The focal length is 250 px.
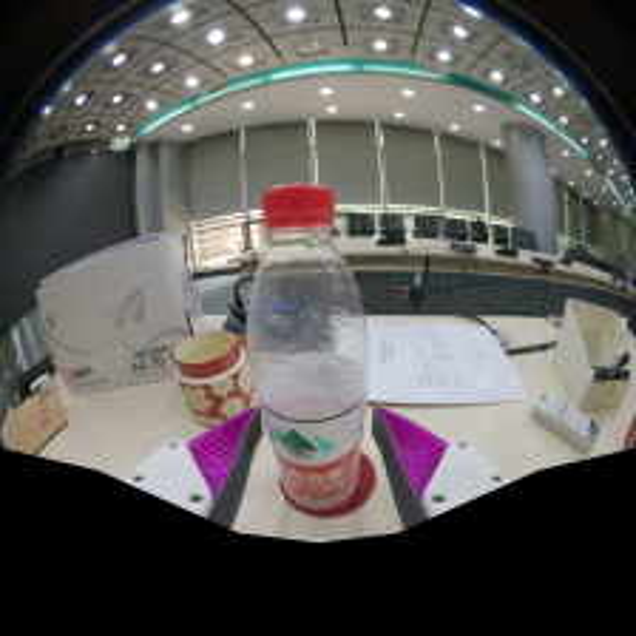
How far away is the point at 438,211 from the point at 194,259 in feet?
16.809

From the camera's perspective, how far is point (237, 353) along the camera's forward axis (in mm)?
259

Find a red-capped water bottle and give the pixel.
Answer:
(308, 342)

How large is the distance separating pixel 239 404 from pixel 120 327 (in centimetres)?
22.5

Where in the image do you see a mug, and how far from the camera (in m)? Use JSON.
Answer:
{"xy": [211, 373], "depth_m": 0.232}

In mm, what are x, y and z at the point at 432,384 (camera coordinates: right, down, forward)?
(151, 91, 298)

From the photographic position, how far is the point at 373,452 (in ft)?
0.722

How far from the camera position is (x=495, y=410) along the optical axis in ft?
0.786

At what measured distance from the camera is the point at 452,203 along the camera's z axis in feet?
14.012

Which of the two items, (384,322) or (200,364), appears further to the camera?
(384,322)

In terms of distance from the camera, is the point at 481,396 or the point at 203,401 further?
the point at 481,396

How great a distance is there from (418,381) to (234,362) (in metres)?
0.233

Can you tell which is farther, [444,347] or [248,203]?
[248,203]

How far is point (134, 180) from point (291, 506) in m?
4.630

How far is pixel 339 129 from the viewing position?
373.4 cm

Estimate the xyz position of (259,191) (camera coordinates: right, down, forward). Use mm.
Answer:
(-1126, -2354, 4162)

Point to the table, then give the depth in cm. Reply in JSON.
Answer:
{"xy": [129, 427], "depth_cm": 23.4}

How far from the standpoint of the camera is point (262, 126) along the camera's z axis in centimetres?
364.3

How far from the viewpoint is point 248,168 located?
3975mm

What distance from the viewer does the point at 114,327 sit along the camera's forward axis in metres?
0.276
